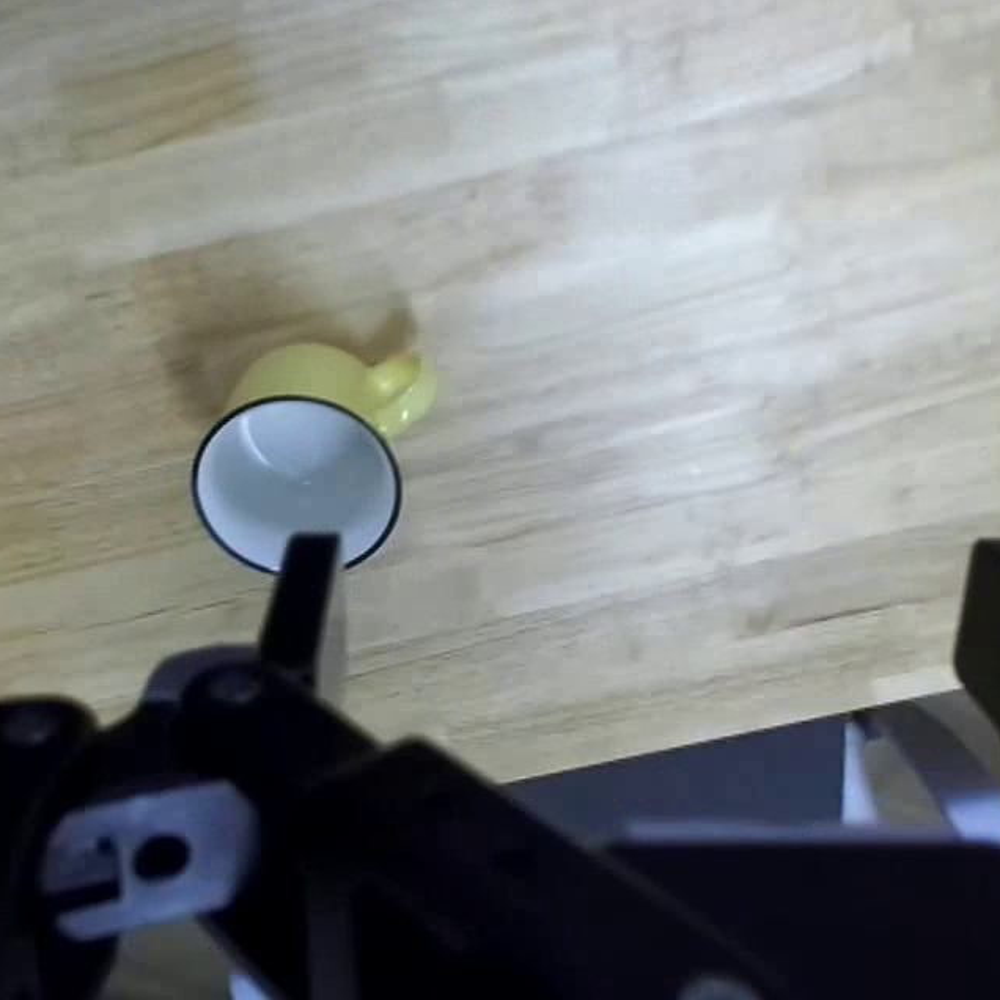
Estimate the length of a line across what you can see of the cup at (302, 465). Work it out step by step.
Actual size ≈ 11.2 cm
Endpoints: (271, 571), (337, 350)
Size in pixels = √((337 − 271)² + (571 − 350)²) = 231 px
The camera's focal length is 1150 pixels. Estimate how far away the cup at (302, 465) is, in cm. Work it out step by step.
Distance = focal length × actual size ÷ size in pixels = 1150 × 11.2 ÷ 231 = 55.8 cm
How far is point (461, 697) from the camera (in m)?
0.695
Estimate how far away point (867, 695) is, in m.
0.702
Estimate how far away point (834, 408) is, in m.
0.615
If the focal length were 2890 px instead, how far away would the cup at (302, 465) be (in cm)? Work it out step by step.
Distance = focal length × actual size ÷ size in pixels = 2890 × 11.2 ÷ 231 = 140.1 cm
